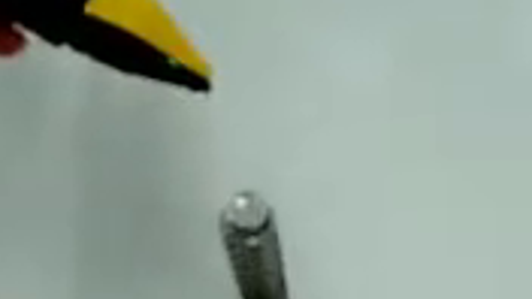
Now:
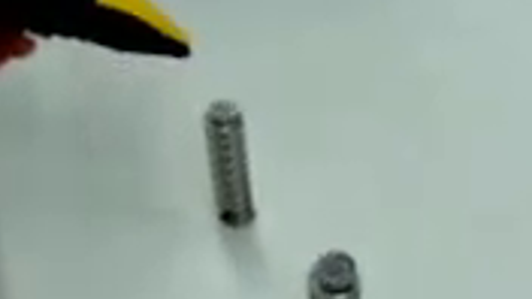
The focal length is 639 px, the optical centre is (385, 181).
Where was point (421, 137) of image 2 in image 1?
[522, 214]
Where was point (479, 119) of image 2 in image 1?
out of view
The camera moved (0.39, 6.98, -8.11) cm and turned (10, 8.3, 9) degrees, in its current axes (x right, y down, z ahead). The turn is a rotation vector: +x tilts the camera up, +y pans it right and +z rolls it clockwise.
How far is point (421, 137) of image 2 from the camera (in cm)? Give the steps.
Match in image 1: (522, 214)
Lens distortion: small
With the camera's turn undone = (522, 214) rotated by (-10, -8.3, -9) degrees = (442, 311)
Parallax in y = 311 - 137 = 174 px
Pixels from centre = 311 - 181 = 130 px
Depth = (focal length * move down - pixels from centre * move ahead) / parallax = (639 * 6.98 - 130 * (-8.11)) / 174 = (4460.22 - (-1054.3)) / 174 = 5514.52 / 174 = 31.7 cm
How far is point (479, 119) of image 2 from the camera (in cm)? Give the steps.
Match in image 1: out of view, so can't triangulate
Depth: about 33.1 cm
